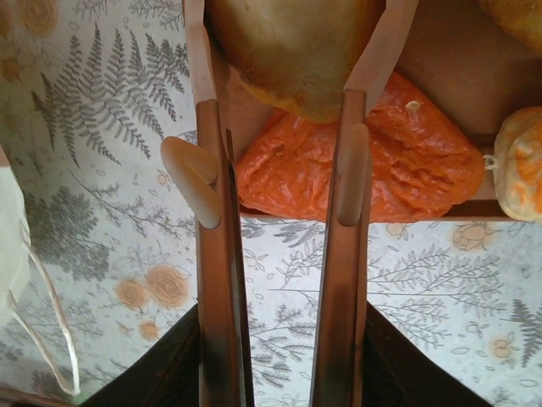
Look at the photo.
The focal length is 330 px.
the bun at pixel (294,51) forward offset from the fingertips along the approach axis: 4.5 cm.
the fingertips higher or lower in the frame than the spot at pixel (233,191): Lower.
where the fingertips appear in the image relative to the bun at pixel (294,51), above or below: Below.
